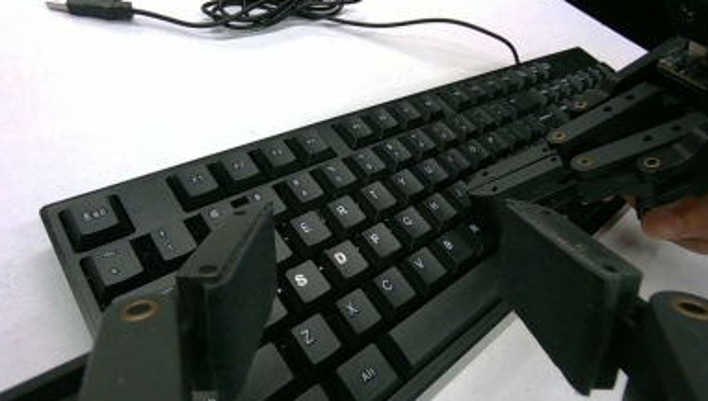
Please report the distance between the lens and the surface at column 443, row 377.
Answer: roughly 15.9 cm
ok so the keyboard at column 381, row 192 and the surface at column 610, row 325, which one is further away from the camera in this shot
Answer: the keyboard at column 381, row 192
What's the distance between the surface at column 638, row 162 and the surface at column 166, row 8?
Answer: roughly 29.4 cm
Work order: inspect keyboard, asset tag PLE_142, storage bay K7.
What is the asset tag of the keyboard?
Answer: PLE_142
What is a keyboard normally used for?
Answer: It is used for typing text and commands into a computer.
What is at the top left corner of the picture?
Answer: A USB plug on a black cable
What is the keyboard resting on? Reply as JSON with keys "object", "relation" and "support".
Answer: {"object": "keyboard", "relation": "on", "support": "white table"}
